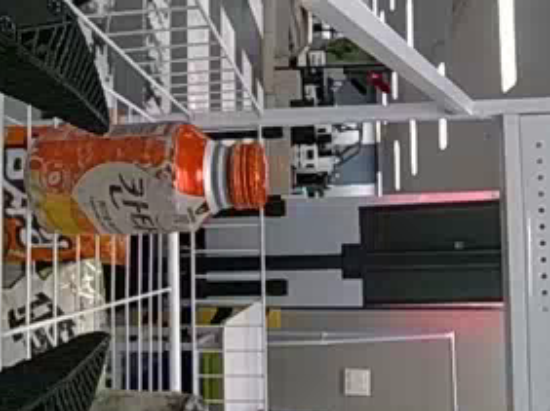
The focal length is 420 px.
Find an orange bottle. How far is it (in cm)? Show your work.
Pixel: (145, 180)
Edges: (26, 182), (266, 173)
Size in the image = √((266 − 26)² + (182 − 173)²) = 240 px
Physical size ≈ 13.1 cm
Depth = focal length × physical size ÷ size in the image = 420 × 13.1 ÷ 240 = 22.9 cm
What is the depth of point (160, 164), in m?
0.219
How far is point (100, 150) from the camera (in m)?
0.224
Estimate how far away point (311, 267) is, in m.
1.330
